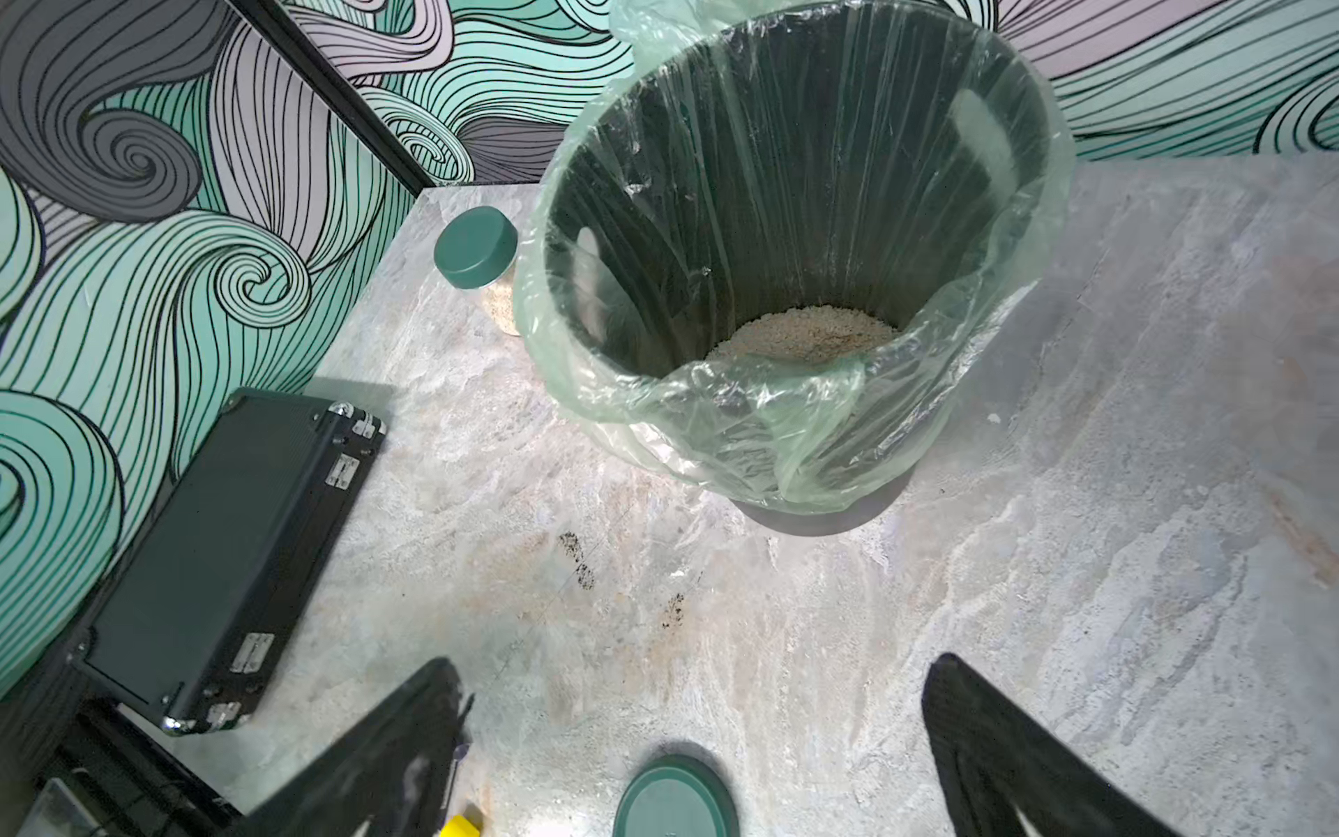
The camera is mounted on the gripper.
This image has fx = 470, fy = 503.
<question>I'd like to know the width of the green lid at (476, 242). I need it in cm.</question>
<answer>8.0 centimetres</answer>
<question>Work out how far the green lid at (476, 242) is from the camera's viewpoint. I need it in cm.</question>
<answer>45.6 centimetres</answer>
